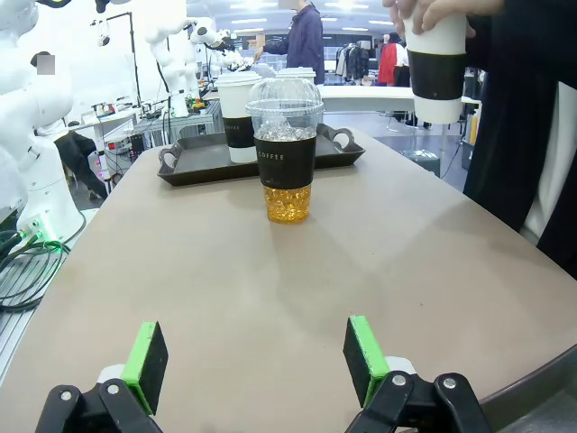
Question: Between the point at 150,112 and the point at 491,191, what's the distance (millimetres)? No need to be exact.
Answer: Roughly 2557 millimeters in a straight line.

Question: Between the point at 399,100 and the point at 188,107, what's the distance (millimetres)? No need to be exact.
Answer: Roughly 1514 millimeters in a straight line.

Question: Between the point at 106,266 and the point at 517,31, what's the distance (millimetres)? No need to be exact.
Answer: Roughly 601 millimeters in a straight line.

